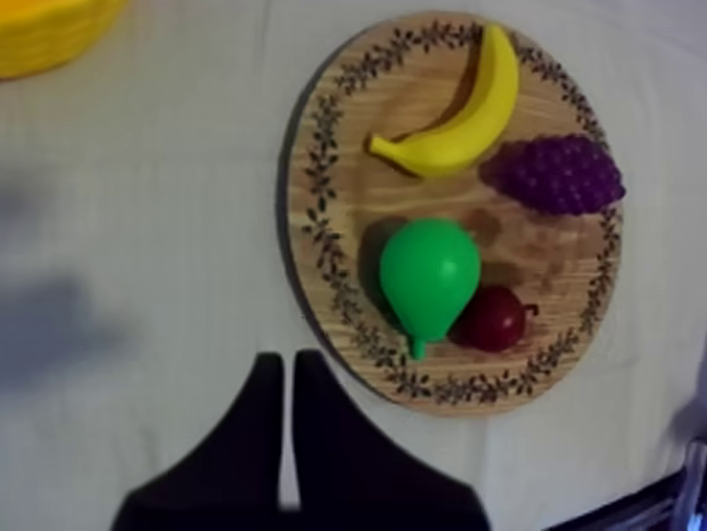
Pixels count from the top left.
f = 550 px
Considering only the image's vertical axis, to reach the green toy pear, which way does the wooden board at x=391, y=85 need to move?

down

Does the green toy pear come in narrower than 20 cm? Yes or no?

yes

